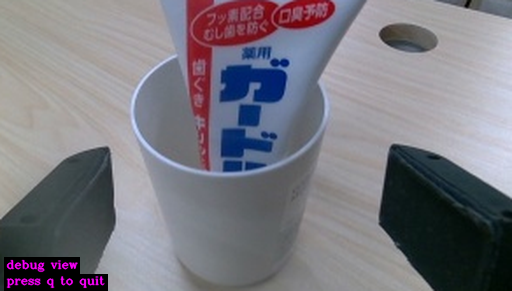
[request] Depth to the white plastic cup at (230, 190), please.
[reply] The camera is 12.6 centimeters from the white plastic cup at (230, 190).
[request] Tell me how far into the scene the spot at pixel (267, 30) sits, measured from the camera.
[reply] That's 10.6 centimeters.
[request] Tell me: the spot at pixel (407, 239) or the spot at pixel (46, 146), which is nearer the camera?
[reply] The spot at pixel (407, 239) is closer.
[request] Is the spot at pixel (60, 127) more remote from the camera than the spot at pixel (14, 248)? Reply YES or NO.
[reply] YES
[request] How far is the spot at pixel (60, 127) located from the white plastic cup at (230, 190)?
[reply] My estimate is 20.4 centimeters.
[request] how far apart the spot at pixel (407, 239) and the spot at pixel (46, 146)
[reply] 25.0 centimeters
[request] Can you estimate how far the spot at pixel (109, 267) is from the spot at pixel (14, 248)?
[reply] Somewhere around 15.3 centimeters.
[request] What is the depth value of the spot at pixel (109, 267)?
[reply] Roughly 20.0 centimeters from the viewpoint.
